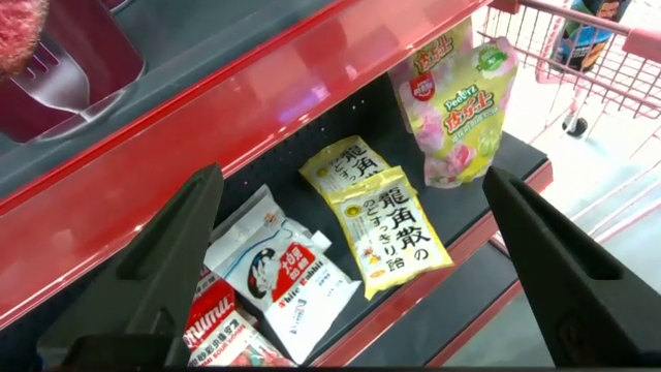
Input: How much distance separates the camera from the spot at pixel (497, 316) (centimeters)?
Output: Close to 91 cm.
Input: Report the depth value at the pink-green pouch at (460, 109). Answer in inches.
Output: Approximately 19 in.
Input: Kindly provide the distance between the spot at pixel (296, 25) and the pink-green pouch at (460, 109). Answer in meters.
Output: Roughly 0.38 m in a straight line.
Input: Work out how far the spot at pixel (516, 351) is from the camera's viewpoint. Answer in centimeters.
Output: Somewhere near 87 cm.
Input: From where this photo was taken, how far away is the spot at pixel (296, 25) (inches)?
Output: The spot at pixel (296, 25) sits about 6 in away.
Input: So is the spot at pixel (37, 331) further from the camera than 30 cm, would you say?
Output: yes
